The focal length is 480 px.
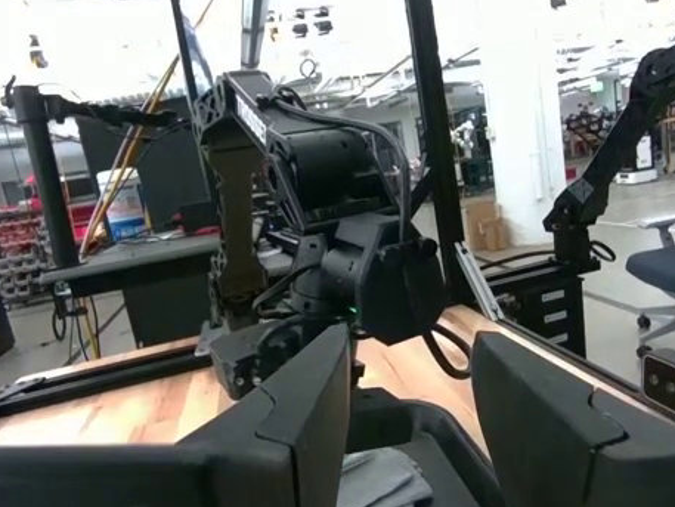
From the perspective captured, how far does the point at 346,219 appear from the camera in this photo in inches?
12.28

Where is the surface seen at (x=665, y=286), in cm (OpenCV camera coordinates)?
(146.4, 14.5, 203.1)

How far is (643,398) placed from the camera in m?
0.44

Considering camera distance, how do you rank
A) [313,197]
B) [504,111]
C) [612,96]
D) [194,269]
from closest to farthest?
[313,197]
[194,269]
[504,111]
[612,96]

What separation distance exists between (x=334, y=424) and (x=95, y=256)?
1268mm

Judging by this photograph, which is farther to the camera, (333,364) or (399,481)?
(399,481)

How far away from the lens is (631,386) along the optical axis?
0.47 metres

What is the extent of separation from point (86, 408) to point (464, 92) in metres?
4.74

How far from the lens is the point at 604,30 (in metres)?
4.64

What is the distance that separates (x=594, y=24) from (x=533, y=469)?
5.72m

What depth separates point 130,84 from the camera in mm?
4364

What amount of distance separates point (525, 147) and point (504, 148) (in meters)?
0.18

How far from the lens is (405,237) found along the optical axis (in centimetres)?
29.3

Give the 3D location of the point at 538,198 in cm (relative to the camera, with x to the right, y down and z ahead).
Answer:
(167.1, -45.4, 388.3)

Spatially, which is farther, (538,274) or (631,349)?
(631,349)

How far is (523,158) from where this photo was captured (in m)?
3.92

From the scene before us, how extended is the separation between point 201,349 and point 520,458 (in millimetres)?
766

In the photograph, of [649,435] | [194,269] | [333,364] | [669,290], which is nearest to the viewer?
[649,435]

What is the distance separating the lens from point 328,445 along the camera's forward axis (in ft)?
0.26

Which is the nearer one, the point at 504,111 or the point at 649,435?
the point at 649,435

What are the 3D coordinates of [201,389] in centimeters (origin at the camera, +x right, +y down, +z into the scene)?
(-19.0, 19.1, 67.9)

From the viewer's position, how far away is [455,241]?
0.82 meters

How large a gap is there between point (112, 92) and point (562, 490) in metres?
4.96
